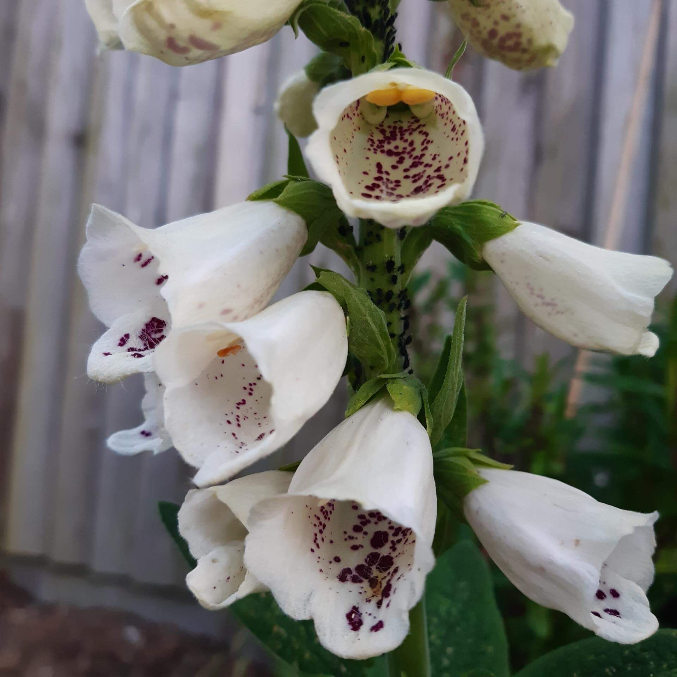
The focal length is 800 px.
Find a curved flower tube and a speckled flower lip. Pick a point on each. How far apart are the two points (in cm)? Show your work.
Curved flower tube: pixel (352, 532), depth ≈ 14.6 cm
Speckled flower lip: pixel (396, 144), depth ≈ 15.3 cm
Offset in the image plane ≈ 7.4 cm
Depth offset = 15.3 - 14.6 = 0.7 cm
Straight-line distance = sqrt(offset in the image plane^2 + depth offset^2) = sqrt(7.4^2 + 0.7^2) = 7.4 cm
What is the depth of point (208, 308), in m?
0.139
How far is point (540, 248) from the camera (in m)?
0.149
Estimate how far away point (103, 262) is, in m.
0.159
